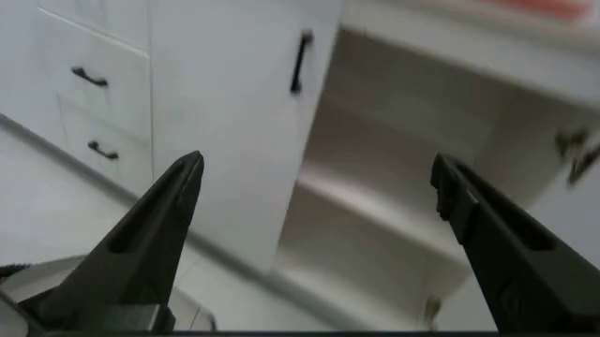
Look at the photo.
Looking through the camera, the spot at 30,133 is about 115.3 centimeters away.
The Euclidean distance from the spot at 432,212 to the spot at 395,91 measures 41.9 centimeters.
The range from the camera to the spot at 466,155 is 86.3 centimeters.
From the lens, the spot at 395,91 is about 87.7 centimeters away.
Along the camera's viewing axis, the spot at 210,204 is 75.7 centimeters out.
